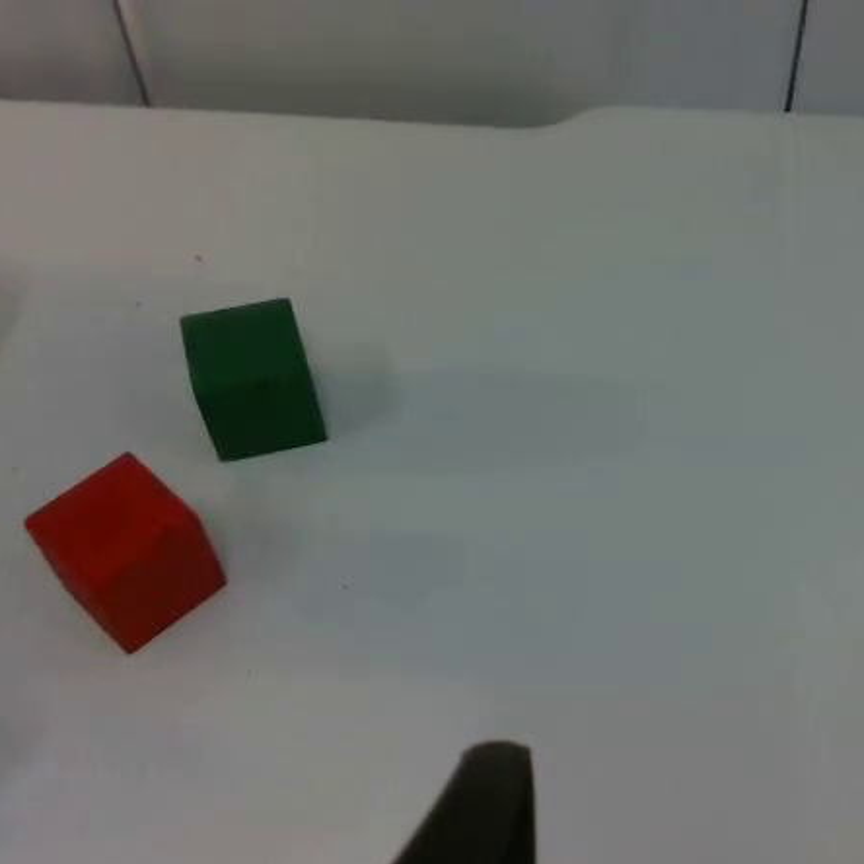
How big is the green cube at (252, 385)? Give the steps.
Real size ≈ 6.6 cm
Edge pixels: (233, 308), (269, 451)
Size in the image = √((269 − 233)² + (451 − 308)²) = 147 px
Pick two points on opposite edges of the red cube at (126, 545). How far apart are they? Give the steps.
Real size ≈ 6.5 cm
Edge pixels: (81, 483), (178, 617)
Size in the image = √((178 − 81)² + (617 − 483)²) = 165 px
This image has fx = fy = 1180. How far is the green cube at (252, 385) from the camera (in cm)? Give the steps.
Distance = focal length × real size / size in the image = 1180 × 6.6 / 147 = 53.0 cm
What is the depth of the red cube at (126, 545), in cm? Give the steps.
Distance = focal length × real size / size in the image = 1180 × 6.5 / 165 = 46.5 cm
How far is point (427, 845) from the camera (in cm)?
9.5
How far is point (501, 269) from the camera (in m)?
0.625
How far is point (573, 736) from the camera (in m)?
0.461
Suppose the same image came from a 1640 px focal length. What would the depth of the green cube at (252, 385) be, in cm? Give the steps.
Distance = focal length × real size / size in the image = 1640 × 6.6 / 147 = 73.6 cm
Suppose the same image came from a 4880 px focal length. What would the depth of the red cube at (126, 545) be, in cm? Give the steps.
Distance = focal length × real size / size in the image = 4880 × 6.5 / 165 = 192.2 cm
